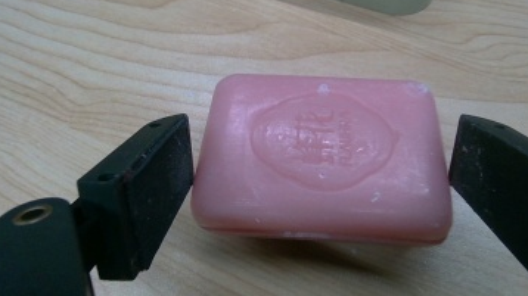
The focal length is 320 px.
1. would the pink soap bar be more than 3 cm across
(A) Yes
(B) No
(A) Yes
2. What distance is the pink soap bar from the camera at?
(A) 5.1 cm
(B) 25.5 cm
(C) 14.9 cm
(D) 8.7 cm
(D) 8.7 cm
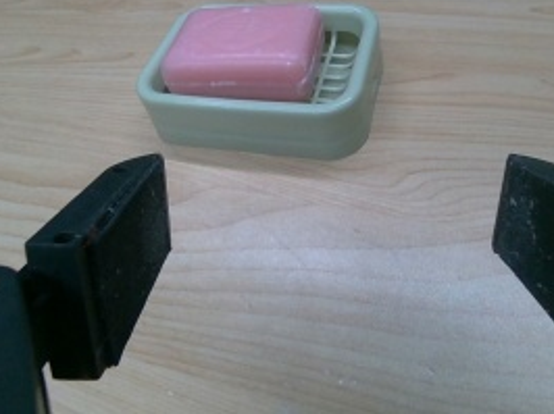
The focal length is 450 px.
3. What distance is the pink soap bar from the camera at?
(A) 47.3 cm
(B) 22.2 cm
(C) 32.4 cm
(B) 22.2 cm
